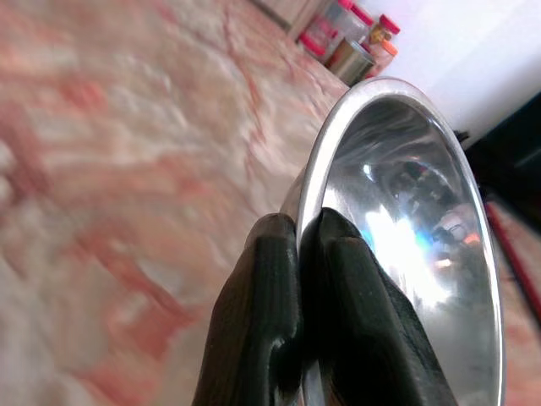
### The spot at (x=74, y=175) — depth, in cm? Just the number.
24.0

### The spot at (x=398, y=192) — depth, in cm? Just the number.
18.7

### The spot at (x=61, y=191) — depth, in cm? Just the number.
22.6

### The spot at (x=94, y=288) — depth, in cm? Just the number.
20.0

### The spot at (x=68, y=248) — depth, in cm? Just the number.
20.6

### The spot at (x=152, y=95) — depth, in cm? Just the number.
35.0

